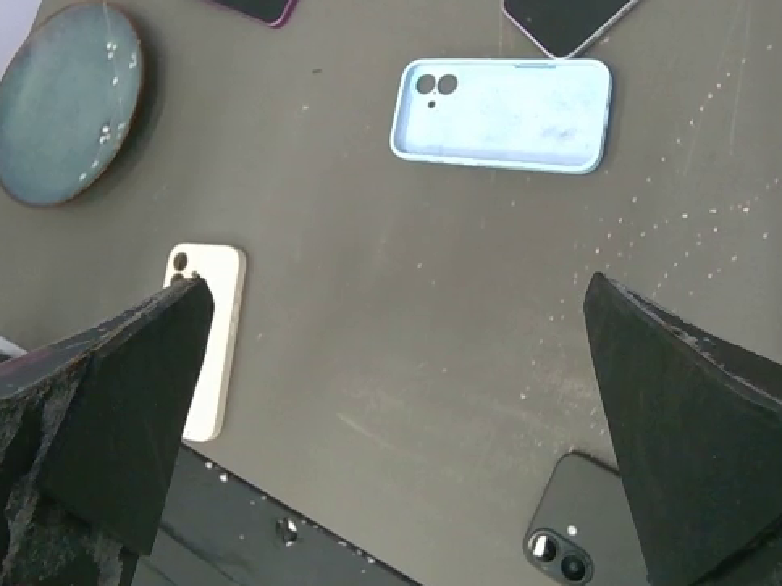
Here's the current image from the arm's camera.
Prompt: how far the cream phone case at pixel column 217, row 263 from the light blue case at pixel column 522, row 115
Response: 267mm

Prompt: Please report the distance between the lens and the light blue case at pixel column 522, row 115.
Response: 434mm

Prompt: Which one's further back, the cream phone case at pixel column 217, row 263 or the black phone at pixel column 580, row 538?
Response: the cream phone case

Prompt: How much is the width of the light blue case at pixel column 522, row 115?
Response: 78mm

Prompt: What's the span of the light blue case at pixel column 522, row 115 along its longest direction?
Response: 155mm

